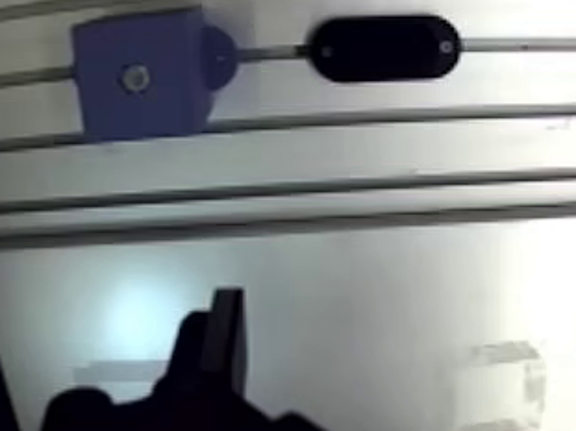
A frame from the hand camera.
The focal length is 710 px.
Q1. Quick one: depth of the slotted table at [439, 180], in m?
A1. About 0.522 m from the camera.

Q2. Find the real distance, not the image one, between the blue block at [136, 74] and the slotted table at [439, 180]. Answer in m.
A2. About 0.236 m, straight-line.

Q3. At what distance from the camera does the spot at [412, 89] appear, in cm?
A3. Looks like 49.5 cm.

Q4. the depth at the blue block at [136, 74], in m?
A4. About 0.423 m.

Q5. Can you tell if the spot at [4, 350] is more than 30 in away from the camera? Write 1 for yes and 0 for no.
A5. 0

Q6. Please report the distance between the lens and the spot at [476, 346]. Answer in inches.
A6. About 22.0 in.

